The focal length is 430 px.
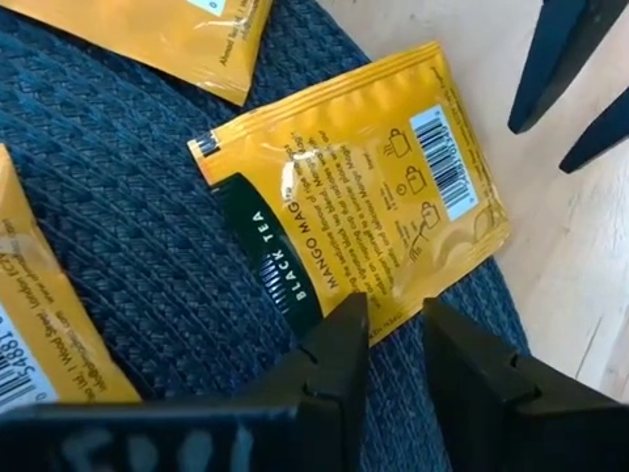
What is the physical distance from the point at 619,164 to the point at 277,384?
0.164 meters

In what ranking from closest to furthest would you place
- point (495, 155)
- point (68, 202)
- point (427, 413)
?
point (68, 202)
point (427, 413)
point (495, 155)

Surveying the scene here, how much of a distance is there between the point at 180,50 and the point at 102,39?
1.5 centimetres

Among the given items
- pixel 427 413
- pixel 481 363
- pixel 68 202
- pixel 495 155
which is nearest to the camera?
pixel 481 363

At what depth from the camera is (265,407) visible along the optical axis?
37 mm

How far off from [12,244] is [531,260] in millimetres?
136

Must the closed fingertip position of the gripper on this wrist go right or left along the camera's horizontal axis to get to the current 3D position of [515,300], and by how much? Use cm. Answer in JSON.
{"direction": "right", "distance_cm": 4.2}

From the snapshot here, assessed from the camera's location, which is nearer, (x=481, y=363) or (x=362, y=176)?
(x=481, y=363)

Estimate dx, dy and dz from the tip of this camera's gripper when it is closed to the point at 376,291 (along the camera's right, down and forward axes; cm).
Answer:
(-0.6, -0.6, -0.4)

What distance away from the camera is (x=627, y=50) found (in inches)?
6.56

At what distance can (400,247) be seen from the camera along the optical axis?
105mm

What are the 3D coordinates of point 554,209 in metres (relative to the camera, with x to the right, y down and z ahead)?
(0.084, -0.009, 0.139)

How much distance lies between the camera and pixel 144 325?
3.55 inches

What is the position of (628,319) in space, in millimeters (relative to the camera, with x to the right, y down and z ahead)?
(118, 31, 146)

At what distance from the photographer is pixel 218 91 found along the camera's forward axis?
9.8cm

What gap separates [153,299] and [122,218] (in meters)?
0.018

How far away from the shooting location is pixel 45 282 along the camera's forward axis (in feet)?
0.277

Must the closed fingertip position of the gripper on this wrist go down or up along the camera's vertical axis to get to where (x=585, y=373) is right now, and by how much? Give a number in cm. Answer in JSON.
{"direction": "down", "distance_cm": 2.7}

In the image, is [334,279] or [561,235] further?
[561,235]

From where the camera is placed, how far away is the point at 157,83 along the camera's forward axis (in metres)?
0.097

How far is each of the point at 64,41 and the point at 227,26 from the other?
0.107 feet

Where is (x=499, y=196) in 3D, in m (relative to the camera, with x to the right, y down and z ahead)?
(0.060, -0.013, 0.131)

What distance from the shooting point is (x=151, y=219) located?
93 mm

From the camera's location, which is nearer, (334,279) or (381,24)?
(334,279)

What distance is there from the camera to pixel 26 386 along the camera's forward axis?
0.078 metres

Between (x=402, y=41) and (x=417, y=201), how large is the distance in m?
0.053

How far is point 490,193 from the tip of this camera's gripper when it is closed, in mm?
44
